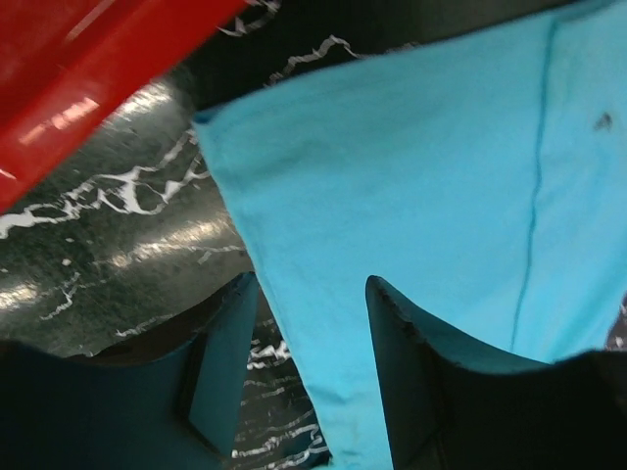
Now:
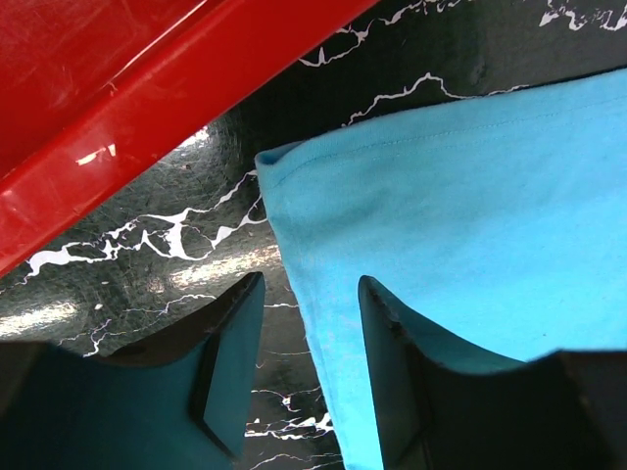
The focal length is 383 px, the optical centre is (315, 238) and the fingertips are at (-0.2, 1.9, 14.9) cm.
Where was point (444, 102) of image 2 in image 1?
[349, 61]
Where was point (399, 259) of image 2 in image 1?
[328, 200]
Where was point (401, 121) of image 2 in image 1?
[314, 80]
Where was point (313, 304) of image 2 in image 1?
[259, 244]
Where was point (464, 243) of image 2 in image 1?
[381, 181]
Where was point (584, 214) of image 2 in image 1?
[480, 152]
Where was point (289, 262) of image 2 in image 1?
[234, 209]
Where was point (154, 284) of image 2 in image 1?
[115, 238]
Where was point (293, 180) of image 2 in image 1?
[228, 137]
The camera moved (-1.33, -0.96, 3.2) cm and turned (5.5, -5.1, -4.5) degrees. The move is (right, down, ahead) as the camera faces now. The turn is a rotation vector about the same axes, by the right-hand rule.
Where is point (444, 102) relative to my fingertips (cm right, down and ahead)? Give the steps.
Match in image 1: (349, 61)
Lens distortion: small
Without the rotation = (349, 61) rotated by (-5.5, 5.1, 4.5) degrees = (394, 106)
Parallax in x = 394 - 444 = -50 px
Pixels from centre = 394 - 315 = 79 px
Depth = (focal length * move right - pixels from centre * move ahead) / parallax = (383 * (-1.33) - 79 * 3.2) / (-50) = (-509.39 - 252.8) / (-50) = -762.19 / (-50) = 15.2 cm
Right of the camera = (x - centre x) * depth / focal length = (444 - 315) * 15.2 / 383 = 5.1 cm
Down from the camera = (y - centre y) * depth / focal length = (102 - 238) * 15.2 / 383 = -5.4 cm
From the fingertips = (right, down, depth) - fingertips = (5.1, -5.4, 15.2) - (-0.2, 1.9, 14.9) = (5.3, -7.3, 0.3) cm
Between the fingers? no
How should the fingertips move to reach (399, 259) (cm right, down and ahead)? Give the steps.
Match in image 1: (328, 200)
Lens distortion: small
Without the rotation = (328, 200) rotated by (-5.5, 5.1, 4.5) degrees = (364, 239)
Parallax in x = 364 - 399 = -35 px
Pixels from centre = 364 - 315 = 49 px
Depth = (focal length * move right - pixels from centre * move ahead) / parallax = (383 * (-1.33) - 49 * 3.2) / (-35) = (-509.39 - 156.8) / (-35) = -666.19 / (-35) = 19.0 cm
Right of the camera = (x - centre x) * depth / focal length = (399 - 315) * 19.0 / 383 = 4.2 cm
Down from the camera = (y - centre y) * depth / focal length = (259 - 238) * 19.0 / 383 = 1.0 cm
From the fingertips = (right, down, depth) - fingertips = (4.2, 1.0, 19.0) - (-0.2, 1.9, 14.9) = (4.4, -0.9, 4.1) cm
Between the fingers? no
